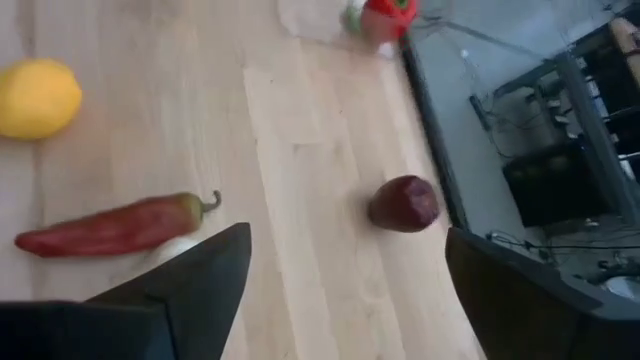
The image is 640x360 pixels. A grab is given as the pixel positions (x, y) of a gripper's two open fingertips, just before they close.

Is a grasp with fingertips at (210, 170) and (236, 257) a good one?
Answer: No

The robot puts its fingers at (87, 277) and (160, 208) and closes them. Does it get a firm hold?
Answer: No

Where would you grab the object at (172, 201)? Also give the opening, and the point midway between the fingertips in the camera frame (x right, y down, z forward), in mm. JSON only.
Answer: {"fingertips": [[113, 199], [140, 283]], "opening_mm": 73, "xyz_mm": [-162, 49, 267]}

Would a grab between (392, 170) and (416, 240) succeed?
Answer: Yes

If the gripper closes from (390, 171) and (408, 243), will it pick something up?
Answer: Yes

